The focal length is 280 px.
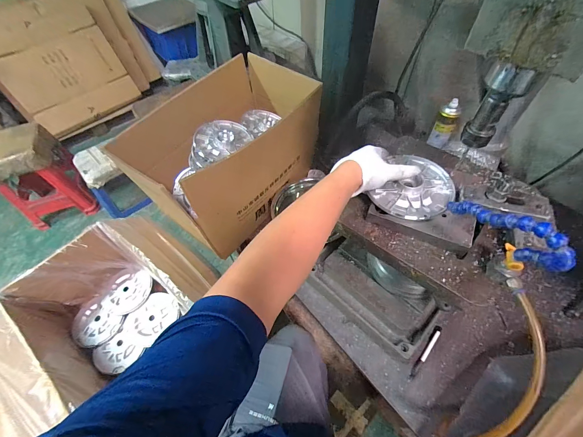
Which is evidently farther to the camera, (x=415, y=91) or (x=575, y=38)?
(x=415, y=91)

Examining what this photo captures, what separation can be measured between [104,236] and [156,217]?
115.5cm

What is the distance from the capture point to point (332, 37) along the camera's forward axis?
2.385ft

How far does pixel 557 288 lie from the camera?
0.684 metres

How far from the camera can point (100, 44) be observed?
1799 mm

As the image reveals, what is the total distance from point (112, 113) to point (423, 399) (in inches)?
97.63

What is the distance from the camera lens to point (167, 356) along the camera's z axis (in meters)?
0.236

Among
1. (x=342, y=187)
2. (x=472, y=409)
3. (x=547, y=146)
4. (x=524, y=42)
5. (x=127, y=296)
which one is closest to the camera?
(x=524, y=42)

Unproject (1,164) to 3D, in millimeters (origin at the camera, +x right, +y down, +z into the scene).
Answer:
(-1359, -254, 1299)

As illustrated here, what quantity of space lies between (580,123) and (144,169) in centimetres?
122.8

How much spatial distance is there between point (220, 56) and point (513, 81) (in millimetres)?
790

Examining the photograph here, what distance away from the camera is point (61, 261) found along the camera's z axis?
69.6cm

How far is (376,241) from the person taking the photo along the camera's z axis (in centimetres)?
43.7

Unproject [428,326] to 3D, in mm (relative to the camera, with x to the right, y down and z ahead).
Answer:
(295, 233, 600)

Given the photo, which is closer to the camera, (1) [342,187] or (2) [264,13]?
(1) [342,187]

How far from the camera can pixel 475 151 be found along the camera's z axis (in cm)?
54.3

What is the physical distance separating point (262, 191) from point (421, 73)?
33.60 inches

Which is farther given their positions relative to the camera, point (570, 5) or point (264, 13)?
point (264, 13)

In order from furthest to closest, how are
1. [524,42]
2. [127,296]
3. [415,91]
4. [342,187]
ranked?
[415,91]
[127,296]
[342,187]
[524,42]

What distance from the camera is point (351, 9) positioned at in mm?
659

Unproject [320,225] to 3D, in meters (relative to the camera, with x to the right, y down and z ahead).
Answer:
(0.039, 0.009, 0.372)

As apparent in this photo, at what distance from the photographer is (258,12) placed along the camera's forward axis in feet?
4.988

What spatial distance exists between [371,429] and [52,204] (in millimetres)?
2002
